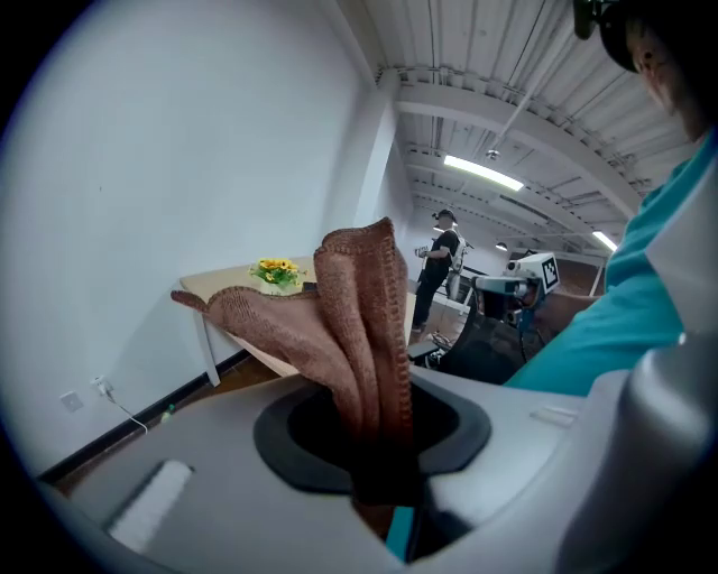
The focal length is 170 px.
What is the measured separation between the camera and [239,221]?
2.382ft

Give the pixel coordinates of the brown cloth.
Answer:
[360, 315]

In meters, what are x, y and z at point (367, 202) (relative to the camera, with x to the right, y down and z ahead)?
(0.068, -0.831, 1.572)

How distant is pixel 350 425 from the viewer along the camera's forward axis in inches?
3.08

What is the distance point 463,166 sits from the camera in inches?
63.91

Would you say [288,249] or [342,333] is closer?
[342,333]

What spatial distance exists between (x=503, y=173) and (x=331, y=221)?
203.1 cm

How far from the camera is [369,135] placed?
3.944 feet

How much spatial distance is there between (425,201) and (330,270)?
4.656m

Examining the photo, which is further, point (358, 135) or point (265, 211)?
point (358, 135)

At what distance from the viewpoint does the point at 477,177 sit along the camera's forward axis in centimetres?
235.5

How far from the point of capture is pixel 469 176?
97.89 inches

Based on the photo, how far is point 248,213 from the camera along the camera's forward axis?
0.758 meters

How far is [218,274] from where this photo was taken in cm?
67.6

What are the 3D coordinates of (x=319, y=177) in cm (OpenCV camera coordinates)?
(-31.4, -82.7, 114.0)

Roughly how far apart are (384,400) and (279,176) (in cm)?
113.4

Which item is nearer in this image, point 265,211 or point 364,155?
point 265,211

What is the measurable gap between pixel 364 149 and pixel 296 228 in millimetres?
931
